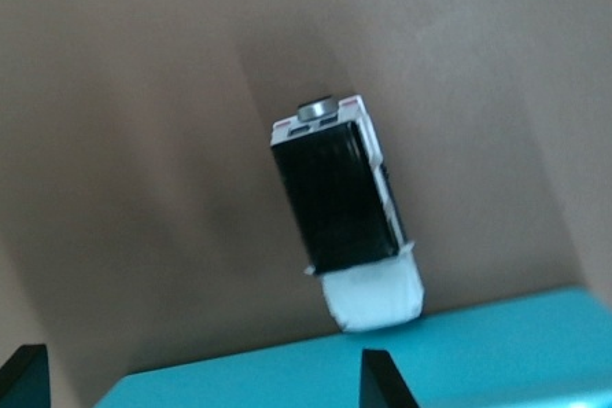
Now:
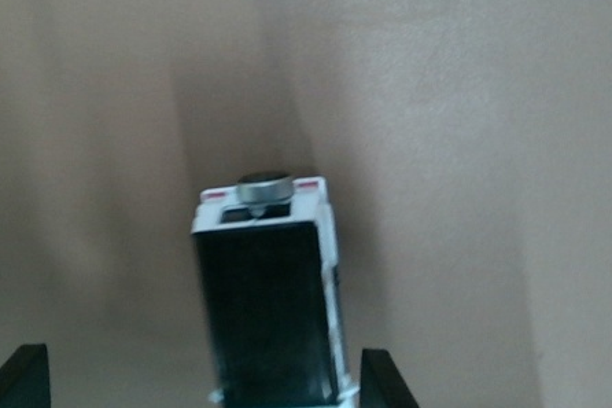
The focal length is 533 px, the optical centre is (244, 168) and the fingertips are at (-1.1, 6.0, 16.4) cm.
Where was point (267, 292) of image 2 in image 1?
[331, 179]
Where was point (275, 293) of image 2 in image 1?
[336, 178]
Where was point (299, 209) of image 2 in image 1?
[343, 115]
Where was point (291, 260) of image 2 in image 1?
[343, 152]
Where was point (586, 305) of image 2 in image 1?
[593, 160]
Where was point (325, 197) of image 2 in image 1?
[364, 109]
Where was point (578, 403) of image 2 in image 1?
[603, 239]
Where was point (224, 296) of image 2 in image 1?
[300, 187]
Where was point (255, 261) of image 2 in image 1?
[318, 158]
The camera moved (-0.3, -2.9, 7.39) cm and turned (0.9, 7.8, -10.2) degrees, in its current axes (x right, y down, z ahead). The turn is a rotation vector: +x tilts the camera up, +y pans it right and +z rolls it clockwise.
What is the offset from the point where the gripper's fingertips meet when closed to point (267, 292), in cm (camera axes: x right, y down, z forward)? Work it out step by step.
Same point in image 1: (331, 179)
Lens distortion: small
With the camera's turn undone = (331, 179) rotated by (-0.9, -7.8, 10.2) degrees = (254, 196)
Parallax in y = 196 - 292 = -96 px
Pixels from centre = 196 - 168 = 28 px
Depth = (focal length * move down - pixels from centre * move ahead) / parallax = (533 * (-2.9) - 28 * 7.39) / (-96) = (-1545.7 - 206.92) / (-96) = -1752.62 / (-96) = 18.3 cm
Right of the camera = (x - centre x) * depth / focal length = (267 - 244) * 18.3 / 533 = 0.8 cm
Down from the camera = (y - centre y) * depth / focal length = (292 - 168) * 18.3 / 533 = 4.3 cm
From the fingertips = (right, down, depth) - fingertips = (0.8, 4.3, 18.3) - (-1.1, 6.0, 16.4) = (1.9, -1.7, 1.9) cm
If I closed now, would that point be between the fingertips? no
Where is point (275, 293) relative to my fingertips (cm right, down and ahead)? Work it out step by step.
Same point in image 1: (336, 178)
Lens distortion: small
With the camera's turn undone = (336, 178) rotated by (-0.9, -7.8, 10.2) degrees = (259, 196)
Parallax in y = 196 - 293 = -97 px
Pixels from centre = 196 - 168 = 28 px
Depth = (focal length * move down - pixels from centre * move ahead) / parallax = (533 * (-2.9) - 28 * 7.39) / (-97) = (-1545.7 - 206.92) / (-97) = -1752.62 / (-97) = 18.1 cm
Right of the camera = (x - centre x) * depth / focal length = (275 - 244) * 18.1 / 533 = 1.1 cm
Down from the camera = (y - centre y) * depth / focal length = (293 - 168) * 18.1 / 533 = 4.2 cm
From the fingertips = (right, down, depth) - fingertips = (1.1, 4.2, 18.1) - (-1.1, 6.0, 16.4) = (2.2, -1.8, 1.7) cm
If I closed now, would that point be between the fingertips? no
